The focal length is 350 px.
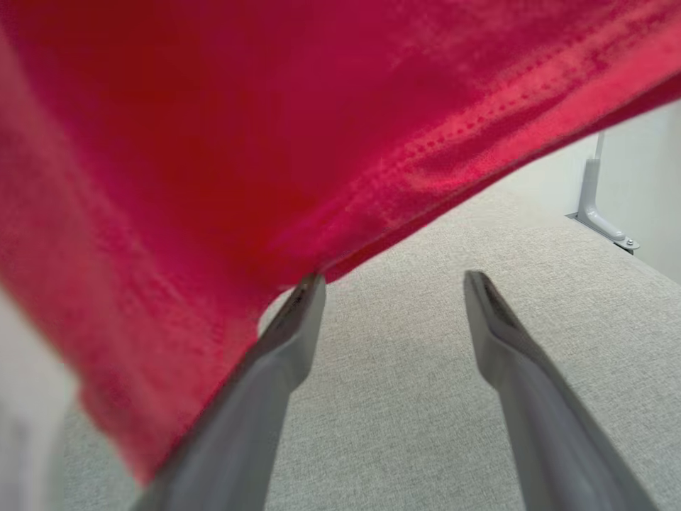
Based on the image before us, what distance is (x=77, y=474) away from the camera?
231 mm

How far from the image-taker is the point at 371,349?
26.7 centimetres

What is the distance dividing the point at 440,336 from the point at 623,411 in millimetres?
124

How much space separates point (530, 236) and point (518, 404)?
349 millimetres

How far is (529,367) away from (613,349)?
0.227 m

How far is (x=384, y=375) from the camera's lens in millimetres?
246

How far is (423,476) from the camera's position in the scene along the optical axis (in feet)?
0.630

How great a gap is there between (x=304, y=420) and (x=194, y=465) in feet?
0.623

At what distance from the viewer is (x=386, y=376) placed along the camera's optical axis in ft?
0.807

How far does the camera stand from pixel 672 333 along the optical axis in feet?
0.750

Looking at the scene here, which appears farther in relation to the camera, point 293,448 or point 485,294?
point 293,448

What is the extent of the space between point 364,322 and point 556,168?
32.91 inches

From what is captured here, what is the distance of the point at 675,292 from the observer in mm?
269

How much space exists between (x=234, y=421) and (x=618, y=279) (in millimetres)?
346

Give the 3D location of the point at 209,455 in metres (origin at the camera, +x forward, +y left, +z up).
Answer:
(0.059, 0.021, -0.032)

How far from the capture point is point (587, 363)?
223mm

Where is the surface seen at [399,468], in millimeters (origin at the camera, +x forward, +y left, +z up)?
(198, -35, -123)

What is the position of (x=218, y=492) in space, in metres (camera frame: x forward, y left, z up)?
(0.055, 0.019, -0.036)

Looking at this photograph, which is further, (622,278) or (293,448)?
(622,278)

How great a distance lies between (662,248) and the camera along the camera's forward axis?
920 mm

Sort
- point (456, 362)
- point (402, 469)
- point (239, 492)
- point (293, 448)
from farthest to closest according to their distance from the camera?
point (456, 362)
point (293, 448)
point (402, 469)
point (239, 492)

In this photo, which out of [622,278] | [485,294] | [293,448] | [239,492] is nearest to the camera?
[239,492]
